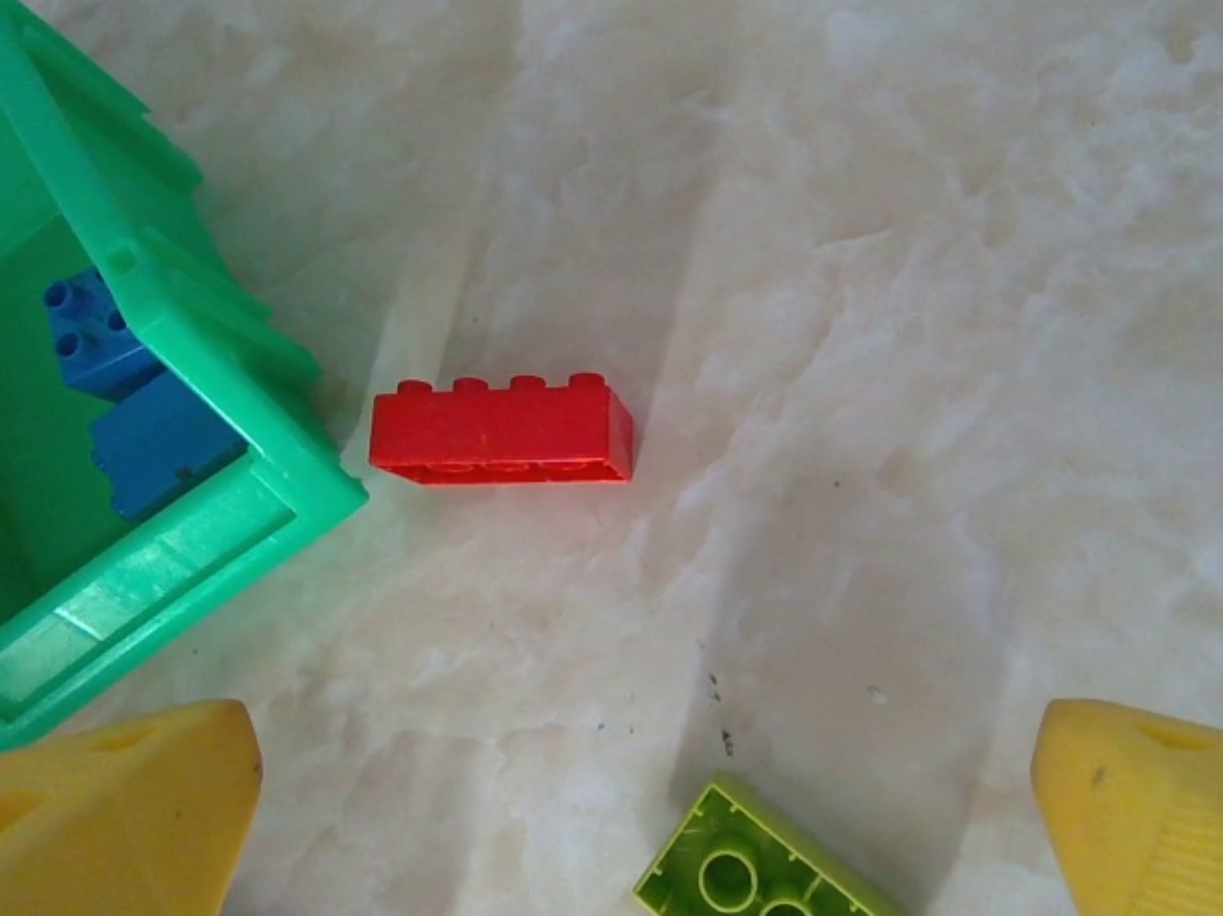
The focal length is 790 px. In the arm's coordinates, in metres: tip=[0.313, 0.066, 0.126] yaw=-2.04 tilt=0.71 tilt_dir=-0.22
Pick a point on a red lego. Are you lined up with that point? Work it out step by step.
Red lego: at (533, 432)
Going straight down, the gripper lands at: (736, 682)
Error right in the image ≈ -0.046 m
Error up in the image ≈ 0.061 m
Image right, in the arm's axes = (cos(yaw), sin(yaw)) = (cos(-2.04), sin(-2.04)) = (-0.452, -0.892)
Image up, in the arm's axes = (-sin(yaw), cos(yaw)) = (0.892, -0.452)
Move = error right · image right + error up · image up = -0.046 · (-0.452, -0.892) + 0.061 · (0.892, -0.452) = (0.075, 0.013) m
Goal = tip + move = (0.313, 0.066) + (0.075, 0.013) = (0.388, 0.079) m
Distance to move = √(0.075² + 0.013²) = 0.076 m
Lined up (within 0.02 m)? 0.076 ≥ 0.02, so no
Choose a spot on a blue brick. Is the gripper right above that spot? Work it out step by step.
Blue brick: at (105, 362)
Going straight down, the gripper lands at: (736, 682)
Error right in the image ≈ -0.163 m
Error up in the image ≈ 0.083 m
Image right, in the arm's axes = (cos(yaw), sin(yaw)) = (cos(-2.04), sin(-2.04)) = (-0.452, -0.892)
Image up, in the arm's axes = (-sin(yaw), cos(yaw)) = (0.892, -0.452)
Move = error right · image right + error up · image up = -0.163 · (-0.452, -0.892) + 0.083 · (0.892, -0.452) = (0.148, 0.108) m
Goal = tip + move = (0.313, 0.066) + (0.148, 0.108) = (0.461, 0.174) m
Distance to move = √(0.148² + 0.108²) = 0.183 m
Lined up (within 0.02 m)? 0.183 ≥ 0.02, so no
